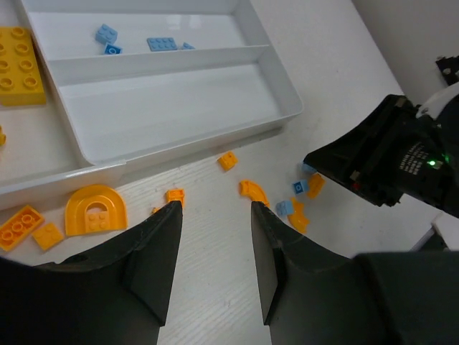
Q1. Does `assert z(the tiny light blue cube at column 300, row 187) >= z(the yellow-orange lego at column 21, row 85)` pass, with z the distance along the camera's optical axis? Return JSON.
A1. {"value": "yes"}

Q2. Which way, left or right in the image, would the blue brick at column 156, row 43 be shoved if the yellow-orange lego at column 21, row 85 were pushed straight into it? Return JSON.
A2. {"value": "right"}

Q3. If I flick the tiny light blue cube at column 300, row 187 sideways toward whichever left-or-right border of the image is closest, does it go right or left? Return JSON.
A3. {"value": "right"}

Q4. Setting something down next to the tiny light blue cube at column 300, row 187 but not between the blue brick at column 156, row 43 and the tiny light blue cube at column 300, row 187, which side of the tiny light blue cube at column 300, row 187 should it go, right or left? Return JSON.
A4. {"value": "right"}

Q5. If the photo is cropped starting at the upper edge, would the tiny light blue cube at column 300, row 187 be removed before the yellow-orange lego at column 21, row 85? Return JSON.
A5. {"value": "no"}

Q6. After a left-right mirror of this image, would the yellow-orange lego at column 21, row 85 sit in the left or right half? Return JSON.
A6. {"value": "right"}

